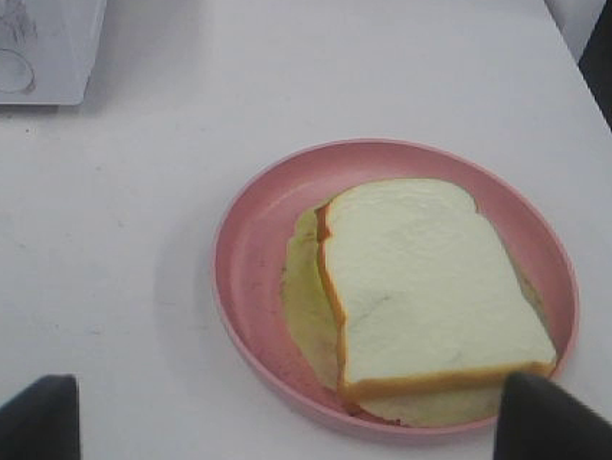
The image puts pixel <51, 388> at a depth of 10.6 centimeters.
Given pixel <123, 421> and pixel <254, 23>, the farther one from the lens is pixel <254, 23>.
Seen from the camera, pixel <582, 80> lies at a depth of 59.3 centimeters.
Between pixel <272, 219> and pixel <231, 59>, the one lying at greater depth is pixel <231, 59>.
The straight-line distance between pixel <254, 23> and pixel <272, 219> is 23.0 centimeters.
Pixel <316, 117> is at a depth of 54.0 centimeters.
